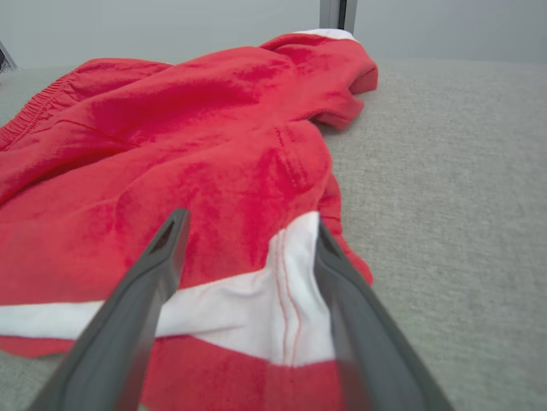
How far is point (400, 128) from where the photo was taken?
18.9 cm

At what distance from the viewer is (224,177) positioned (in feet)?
0.399

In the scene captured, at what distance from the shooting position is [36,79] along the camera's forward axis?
1.134ft

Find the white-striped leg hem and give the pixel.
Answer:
(277, 303)

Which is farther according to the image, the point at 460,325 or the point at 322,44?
the point at 322,44

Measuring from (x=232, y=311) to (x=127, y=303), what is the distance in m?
0.050

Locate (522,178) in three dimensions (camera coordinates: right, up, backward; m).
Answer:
(0.130, 0.014, -0.153)

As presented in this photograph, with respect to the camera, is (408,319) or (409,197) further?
(409,197)

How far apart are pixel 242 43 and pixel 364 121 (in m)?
0.500

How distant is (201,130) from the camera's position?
0.190 metres

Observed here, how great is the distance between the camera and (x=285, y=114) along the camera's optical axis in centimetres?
17.6

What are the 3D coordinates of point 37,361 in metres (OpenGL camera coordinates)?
(-0.102, -0.068, -0.110)

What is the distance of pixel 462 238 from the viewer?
131 millimetres

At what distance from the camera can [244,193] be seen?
0.122 m

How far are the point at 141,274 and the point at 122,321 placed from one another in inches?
0.56

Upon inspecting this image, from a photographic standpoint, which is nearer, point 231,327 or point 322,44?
point 231,327

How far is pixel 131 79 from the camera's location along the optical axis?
0.211 meters

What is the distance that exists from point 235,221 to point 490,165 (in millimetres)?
145
